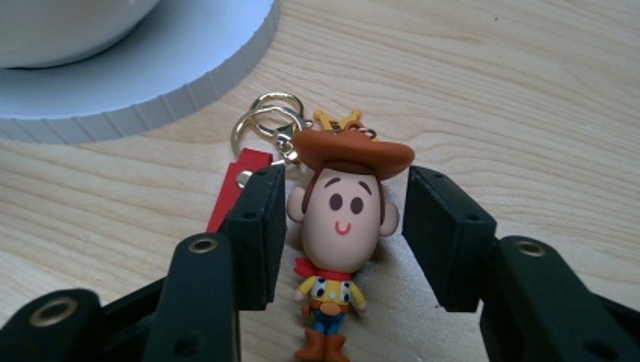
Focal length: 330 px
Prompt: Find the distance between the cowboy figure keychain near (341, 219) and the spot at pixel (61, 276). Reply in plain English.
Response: That's roughly 9.5 centimetres.

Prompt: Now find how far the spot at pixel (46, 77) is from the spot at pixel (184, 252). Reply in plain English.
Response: Roughly 11.2 centimetres in a straight line.

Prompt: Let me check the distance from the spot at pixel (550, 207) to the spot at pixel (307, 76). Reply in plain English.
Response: That's roughly 11.7 centimetres.

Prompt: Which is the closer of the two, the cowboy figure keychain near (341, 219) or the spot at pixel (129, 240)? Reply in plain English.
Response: The cowboy figure keychain near (341, 219) is nearer.

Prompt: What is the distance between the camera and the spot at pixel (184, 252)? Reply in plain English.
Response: It's 6.4 centimetres away.

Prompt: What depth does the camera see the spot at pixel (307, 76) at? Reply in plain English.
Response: The depth is 15.2 centimetres.

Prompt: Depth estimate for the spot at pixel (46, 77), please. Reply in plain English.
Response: 12.4 centimetres.

